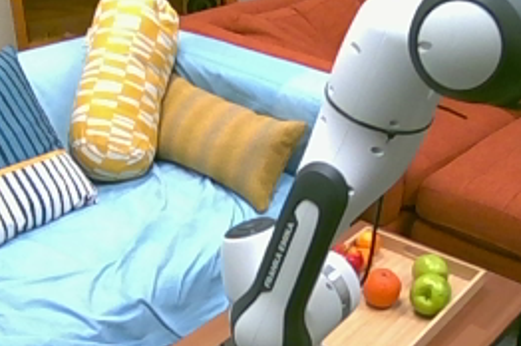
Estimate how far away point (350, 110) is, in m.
0.740
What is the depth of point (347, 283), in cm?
92.1
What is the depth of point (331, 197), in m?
0.763
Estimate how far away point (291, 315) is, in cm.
83.0
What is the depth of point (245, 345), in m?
0.866
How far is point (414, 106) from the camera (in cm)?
73.2
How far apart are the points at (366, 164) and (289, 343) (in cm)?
21.0
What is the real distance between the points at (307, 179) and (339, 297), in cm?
18.4
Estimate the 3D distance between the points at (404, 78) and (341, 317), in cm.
30.5
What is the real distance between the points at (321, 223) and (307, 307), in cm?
10.6
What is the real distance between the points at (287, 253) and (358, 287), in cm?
16.3
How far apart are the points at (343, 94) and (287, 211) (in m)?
0.129
